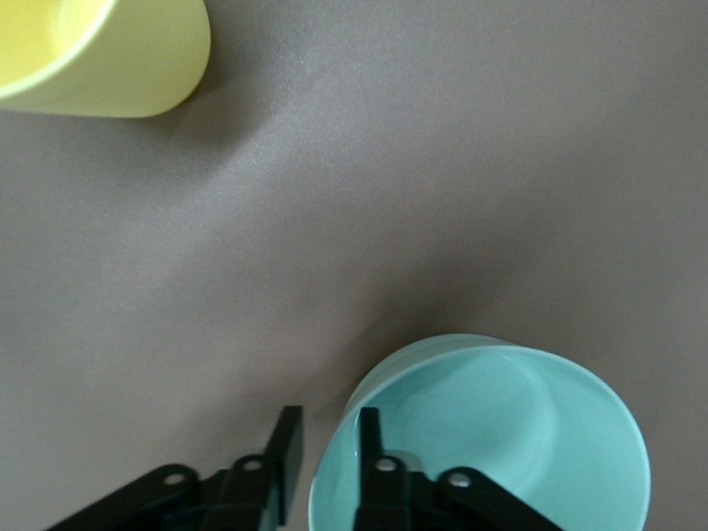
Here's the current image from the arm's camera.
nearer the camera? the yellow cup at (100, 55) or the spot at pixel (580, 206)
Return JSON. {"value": "yellow cup at (100, 55)"}
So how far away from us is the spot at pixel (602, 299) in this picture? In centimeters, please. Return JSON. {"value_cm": 18.3}
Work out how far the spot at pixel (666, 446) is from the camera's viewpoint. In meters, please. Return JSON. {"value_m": 0.201}
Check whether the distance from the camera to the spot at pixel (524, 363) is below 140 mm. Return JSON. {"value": false}
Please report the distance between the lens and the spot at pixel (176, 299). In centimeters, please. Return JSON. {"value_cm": 17.2}
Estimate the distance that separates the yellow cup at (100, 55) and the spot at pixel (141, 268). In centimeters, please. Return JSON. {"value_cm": 10.2}
